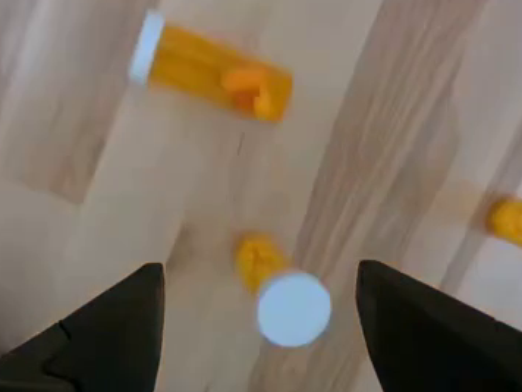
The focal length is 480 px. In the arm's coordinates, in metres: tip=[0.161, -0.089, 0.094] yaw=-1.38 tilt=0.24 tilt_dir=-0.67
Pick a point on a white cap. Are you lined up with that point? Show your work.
White cap: at (295, 307)
Where the gripper would land: (196, 199)
Offset right in the picture ≈ 0.025 m
Offset up in the picture ≈ -0.026 m
Picture right, in the arm's axes = (cos(yaw), sin(yaw)) = (cos(-1.38), sin(-1.38)) = (0.190, -0.982)
Picture up, in the arm's axes = (-sin(yaw), cos(yaw)) = (0.982, 0.190)
Move = offset right × picture right + offset up × picture up = 0.025 × (0.190, -0.982) + (-0.026) × (0.982, 0.190) = (-0.021, -0.029) m
Target = tip + move = (0.161, -0.089) + (-0.021, -0.029) = (0.140, -0.118) m
Distance to move = √((-0.021)² + (-0.029)²) = 0.036 m
Lined up (within 0.02 m)? 0.036 ≥ 0.02, so no
